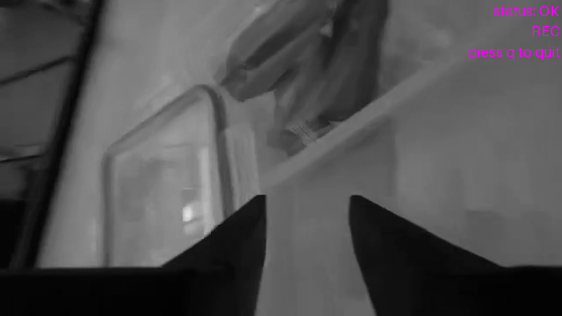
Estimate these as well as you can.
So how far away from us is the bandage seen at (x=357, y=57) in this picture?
0.219 m.
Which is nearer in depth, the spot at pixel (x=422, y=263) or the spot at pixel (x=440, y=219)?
The spot at pixel (x=422, y=263).
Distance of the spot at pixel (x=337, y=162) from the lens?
0.260 m.
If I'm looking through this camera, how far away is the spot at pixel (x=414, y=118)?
0.241 m.
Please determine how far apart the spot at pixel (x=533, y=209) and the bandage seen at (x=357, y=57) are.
0.163 m.
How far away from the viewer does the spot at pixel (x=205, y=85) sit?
0.342 m.
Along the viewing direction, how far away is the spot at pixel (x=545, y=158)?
0.197 m.
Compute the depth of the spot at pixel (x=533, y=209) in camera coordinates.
0.192 m.
